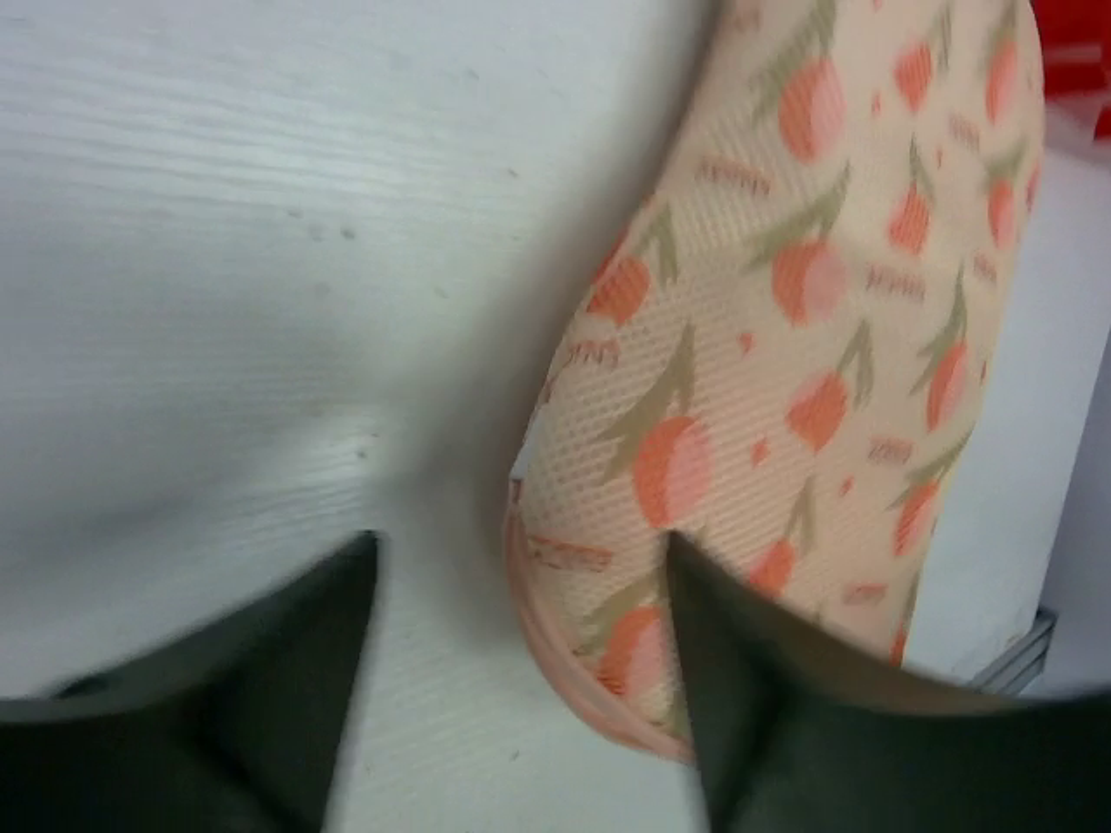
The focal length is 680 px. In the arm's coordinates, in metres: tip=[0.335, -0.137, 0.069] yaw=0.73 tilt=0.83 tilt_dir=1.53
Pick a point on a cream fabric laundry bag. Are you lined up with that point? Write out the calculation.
Cream fabric laundry bag: pixel (769, 372)
Spot straight below the gripper: (410, 460)
Offset right in the picture ≈ 0.092 m
Offset up in the picture ≈ 0.023 m
Picture right, in the arm's axes = (cos(yaw), sin(yaw)) = (cos(0.73), sin(0.73)) = (0.745, 0.667)
Picture up, in the arm's axes = (-sin(yaw), cos(yaw)) = (-0.667, 0.745)
Move = offset right × picture right + offset up × picture up = 0.092 × (0.745, 0.667) + 0.023 × (-0.667, 0.745) = (0.053, 0.078) m
Target = tip + move = (0.335, -0.137) + (0.053, 0.078) = (0.388, -0.059) m
Length of the move = √(0.053² + 0.078²) = 0.094 m
Lined up (within 0.02 m)? 0.094 ≥ 0.02, so no
